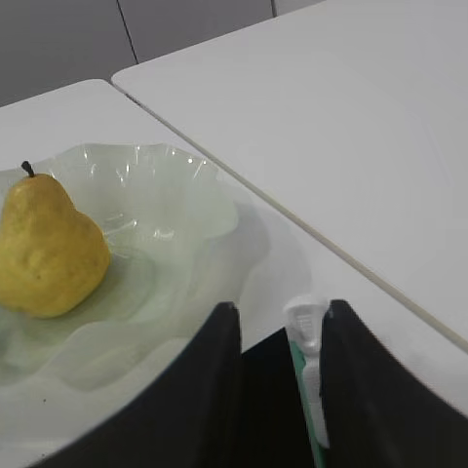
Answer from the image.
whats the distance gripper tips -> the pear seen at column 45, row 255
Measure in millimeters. 218 millimeters in a straight line.
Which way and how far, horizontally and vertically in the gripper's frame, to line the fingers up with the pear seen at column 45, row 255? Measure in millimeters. It's 136 millimeters left and 68 millimeters down.
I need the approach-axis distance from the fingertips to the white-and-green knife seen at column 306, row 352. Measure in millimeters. 22 millimeters or so.
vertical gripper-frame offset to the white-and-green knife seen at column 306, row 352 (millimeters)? Looks like 31 millimeters down.
